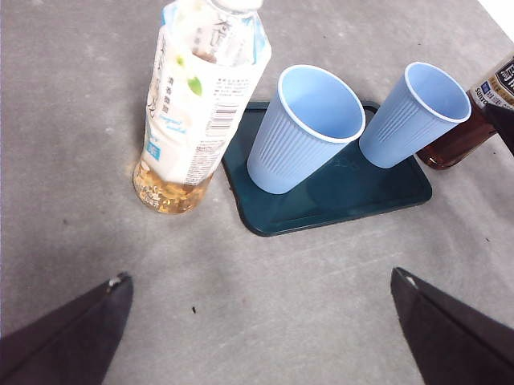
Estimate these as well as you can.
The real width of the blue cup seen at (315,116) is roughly 0.077 meters.
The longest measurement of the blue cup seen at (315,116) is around 0.125 meters.
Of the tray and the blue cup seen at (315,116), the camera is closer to the blue cup.
